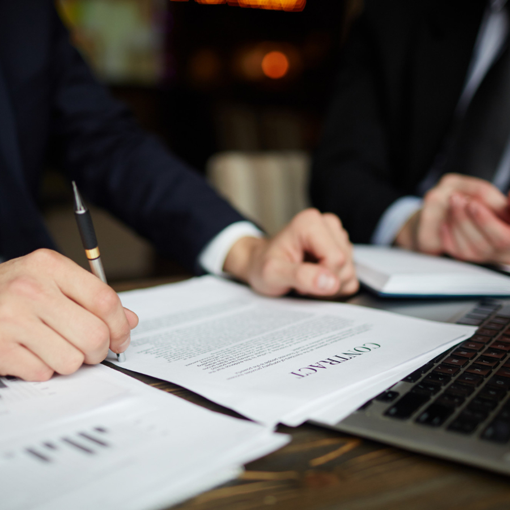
range to the silver pen located at (89, 242): 17.2 inches
the silver pen located at (89, 242) estimated length: 5.0 inches
physical length of the laptop key located at (407, 406): 1.1 inches
